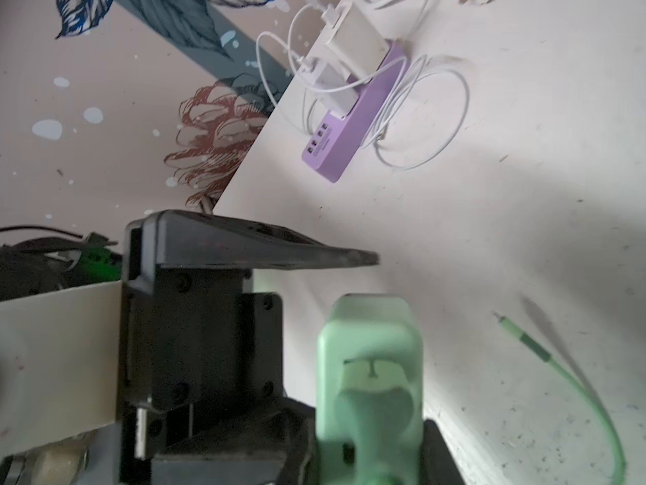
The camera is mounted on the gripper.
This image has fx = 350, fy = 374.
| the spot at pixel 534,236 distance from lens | 8.8 inches. |
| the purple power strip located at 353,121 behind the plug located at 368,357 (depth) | 11.9 inches. |
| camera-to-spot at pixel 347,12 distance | 13.1 inches. |
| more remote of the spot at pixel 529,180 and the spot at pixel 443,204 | The spot at pixel 443,204. |
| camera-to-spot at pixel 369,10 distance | 19.0 inches. |
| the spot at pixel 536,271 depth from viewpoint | 8.5 inches. |
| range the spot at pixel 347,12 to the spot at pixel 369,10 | 7.3 inches. |
